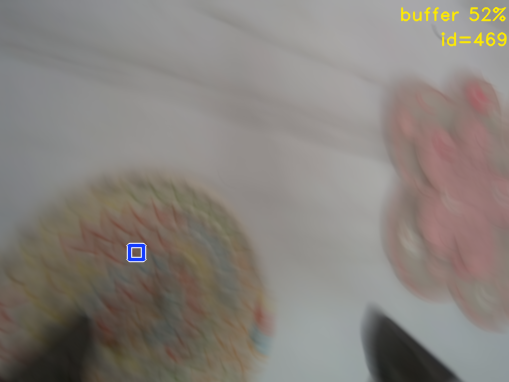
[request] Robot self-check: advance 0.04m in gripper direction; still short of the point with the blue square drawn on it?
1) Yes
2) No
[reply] 2
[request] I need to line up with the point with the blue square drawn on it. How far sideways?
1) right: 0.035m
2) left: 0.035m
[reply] 2
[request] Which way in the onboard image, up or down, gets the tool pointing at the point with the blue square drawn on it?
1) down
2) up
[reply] 2
